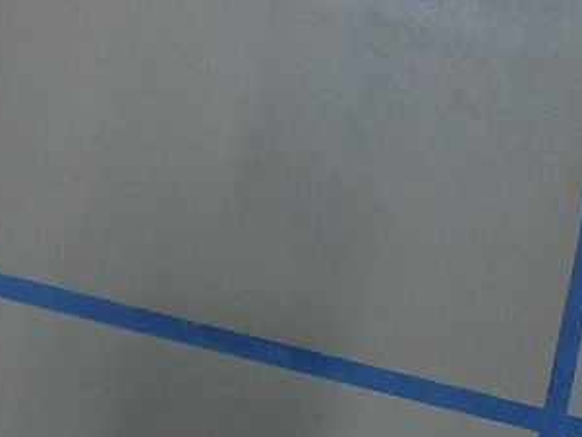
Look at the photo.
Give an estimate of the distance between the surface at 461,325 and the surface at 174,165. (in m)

Roughly 0.143 m.

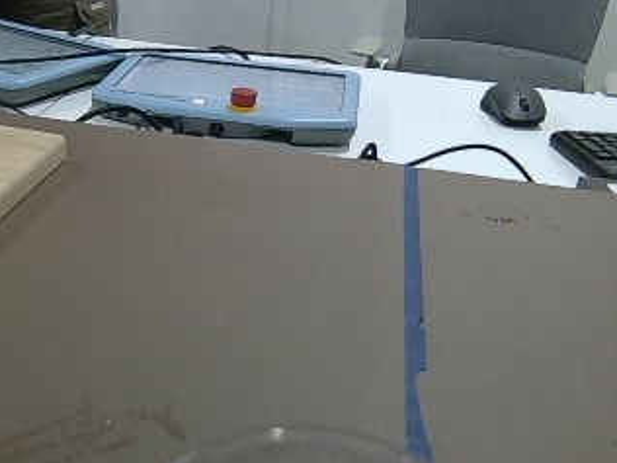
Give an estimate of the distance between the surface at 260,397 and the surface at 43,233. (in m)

Roughly 0.180 m.

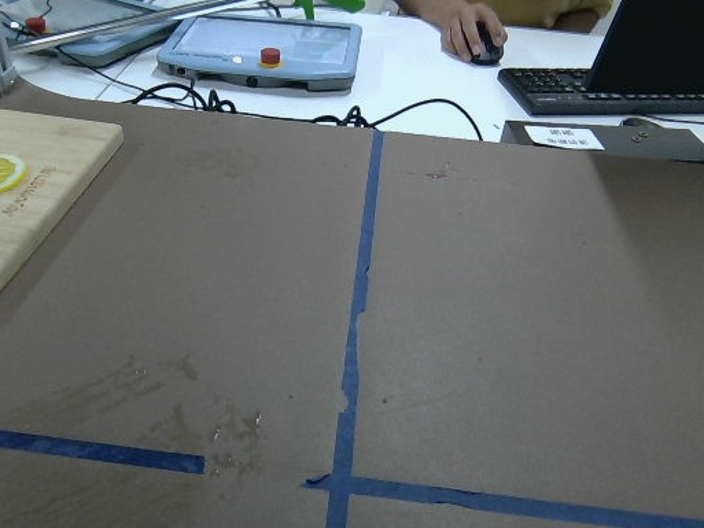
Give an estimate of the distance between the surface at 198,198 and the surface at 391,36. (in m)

Roughly 0.739 m.

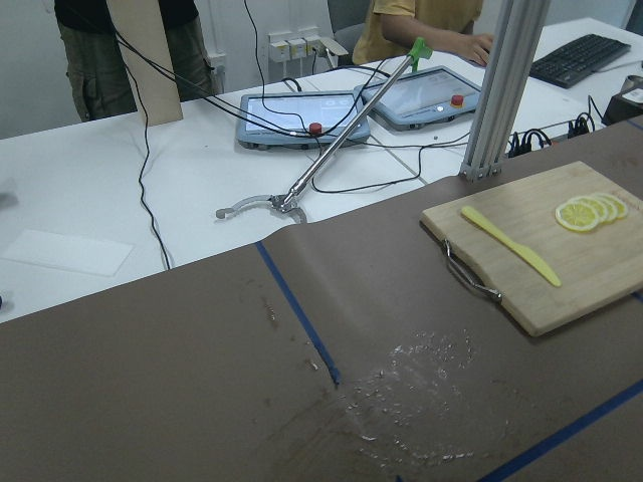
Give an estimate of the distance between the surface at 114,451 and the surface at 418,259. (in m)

Roughly 0.421 m.

